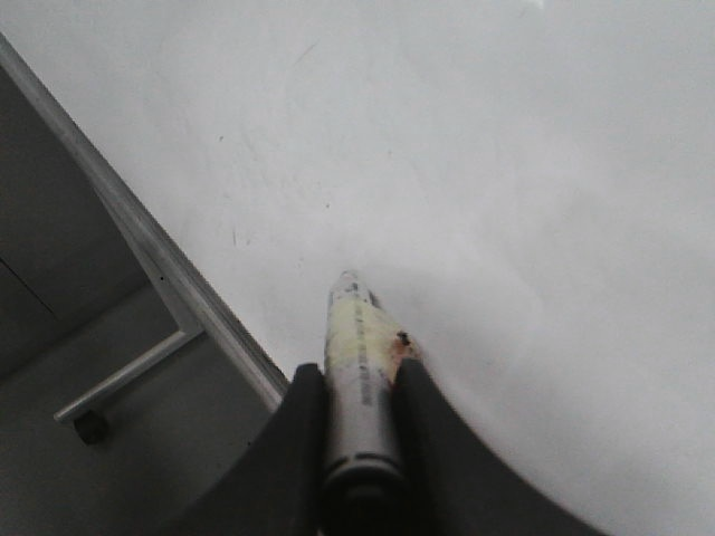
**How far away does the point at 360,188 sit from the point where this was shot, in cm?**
It's 20.5cm away.

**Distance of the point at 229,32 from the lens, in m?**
0.239m or so.

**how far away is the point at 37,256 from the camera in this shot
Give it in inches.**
38.1in, roughly.

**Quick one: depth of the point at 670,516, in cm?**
15.0cm, roughly.

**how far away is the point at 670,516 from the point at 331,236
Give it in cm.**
They're about 14.2cm apart.

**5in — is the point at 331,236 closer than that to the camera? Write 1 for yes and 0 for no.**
0

